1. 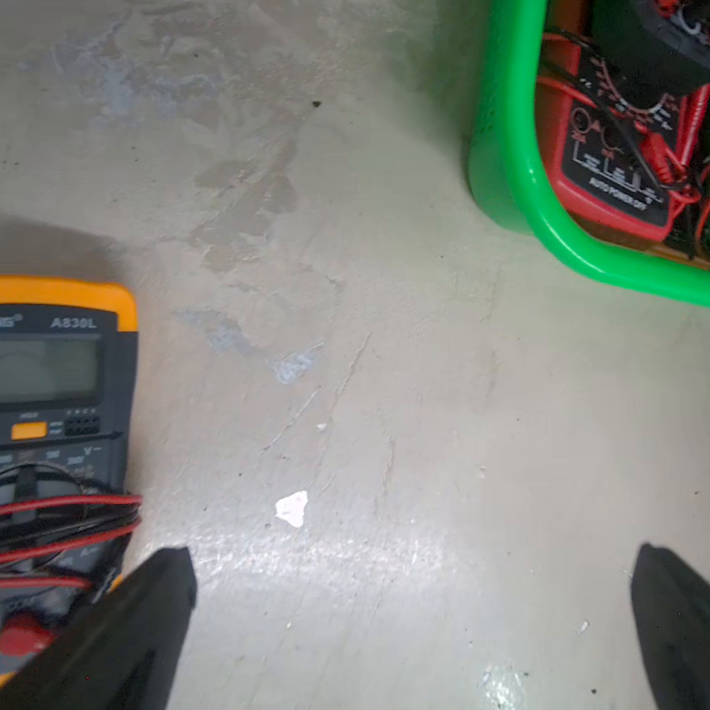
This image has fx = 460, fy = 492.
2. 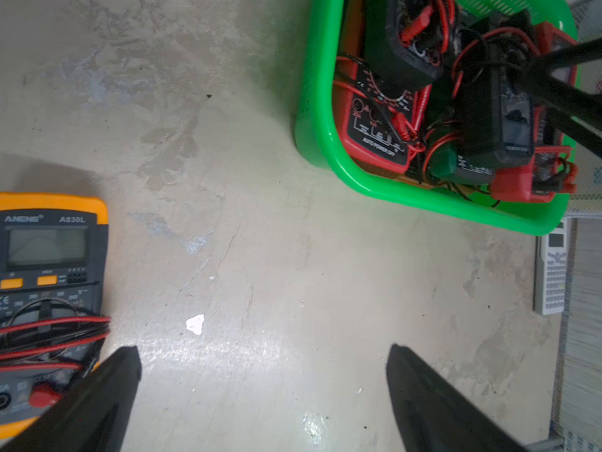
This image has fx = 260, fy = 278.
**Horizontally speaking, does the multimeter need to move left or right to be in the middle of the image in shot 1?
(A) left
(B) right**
B

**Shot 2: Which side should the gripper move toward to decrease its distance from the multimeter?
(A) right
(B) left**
B

